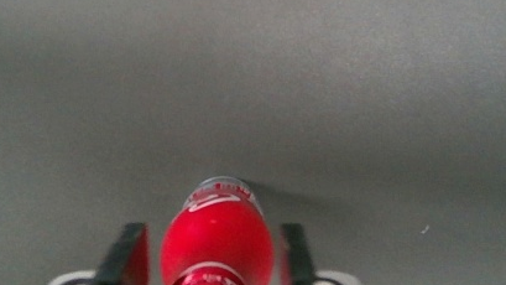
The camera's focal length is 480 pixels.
Which one, up or down in the camera frame, makes the tool point straight at the coke bottle seen at column 215, row 254?
That's a move down.

What's the depth of the coke bottle seen at column 215, row 254 in this frame? A rough figure will do.
7 inches or so.

